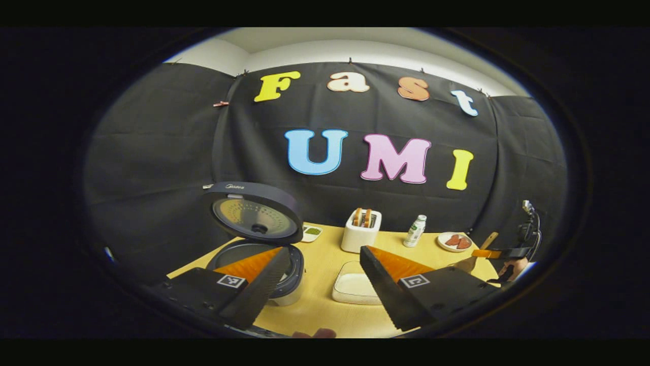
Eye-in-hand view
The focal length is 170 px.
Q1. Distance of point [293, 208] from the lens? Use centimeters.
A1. 28.6

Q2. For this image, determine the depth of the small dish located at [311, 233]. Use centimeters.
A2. 77.1

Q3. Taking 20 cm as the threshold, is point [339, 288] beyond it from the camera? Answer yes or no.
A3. Yes.

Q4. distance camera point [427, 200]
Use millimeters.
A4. 750

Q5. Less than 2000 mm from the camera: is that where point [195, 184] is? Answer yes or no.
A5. Yes.

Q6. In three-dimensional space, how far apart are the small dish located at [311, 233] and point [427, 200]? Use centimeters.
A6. 65.0

